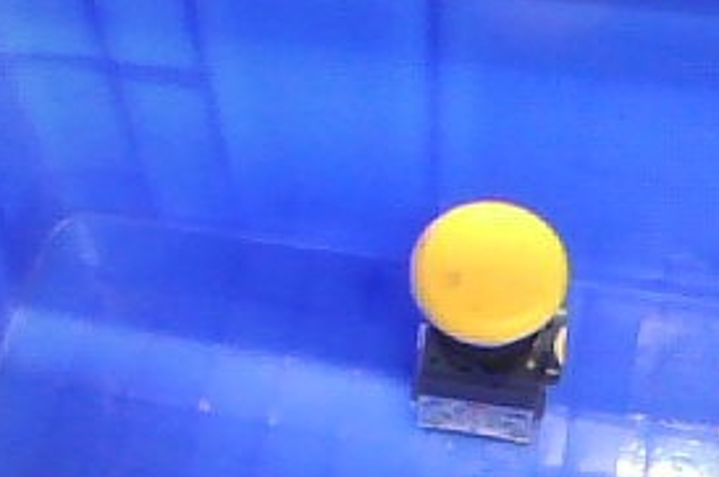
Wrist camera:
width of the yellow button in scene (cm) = 3.7
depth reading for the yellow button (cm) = 30.7
